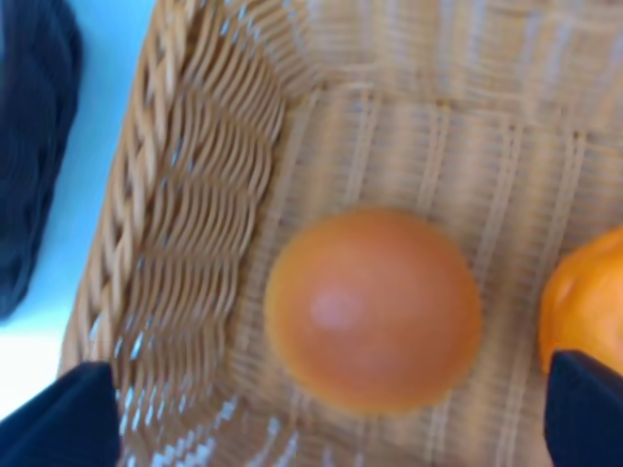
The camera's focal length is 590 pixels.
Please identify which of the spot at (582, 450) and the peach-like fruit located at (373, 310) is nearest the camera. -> the spot at (582, 450)
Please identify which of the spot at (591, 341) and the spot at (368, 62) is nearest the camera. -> the spot at (591, 341)
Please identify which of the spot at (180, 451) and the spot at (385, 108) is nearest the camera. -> the spot at (180, 451)
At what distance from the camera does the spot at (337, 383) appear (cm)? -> 19 cm
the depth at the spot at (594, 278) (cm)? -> 18 cm
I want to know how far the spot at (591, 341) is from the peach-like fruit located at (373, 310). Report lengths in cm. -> 6 cm
